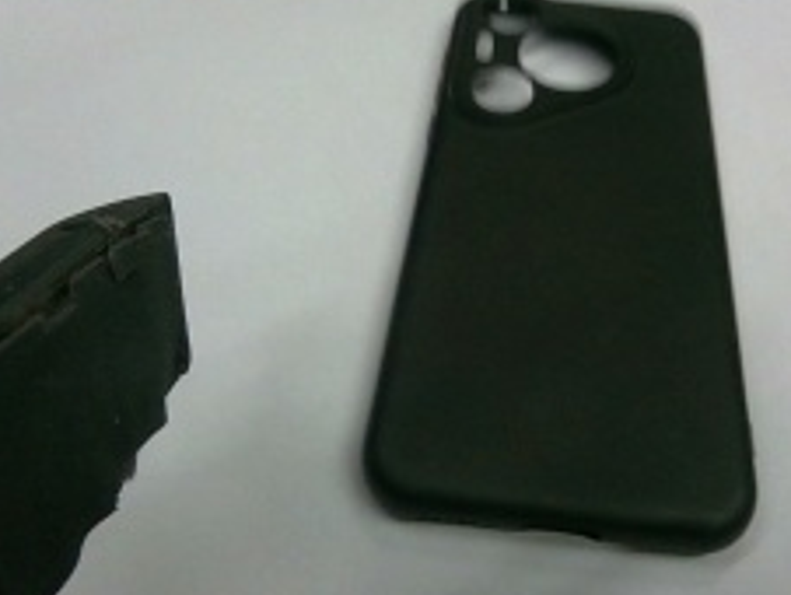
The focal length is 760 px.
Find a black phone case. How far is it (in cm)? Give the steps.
Position in the image: (568, 306)
Opposite edges: (406, 245), (729, 284)
Apparent size = √((729 - 406)² + (284 - 245)²) = 325 px
Real size ≈ 7.6 cm
Depth = focal length · real size / apparent size = 760 · 7.6 / 325 = 17.8 cm
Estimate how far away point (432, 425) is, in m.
0.151
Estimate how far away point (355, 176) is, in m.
0.204
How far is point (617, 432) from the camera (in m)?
0.151
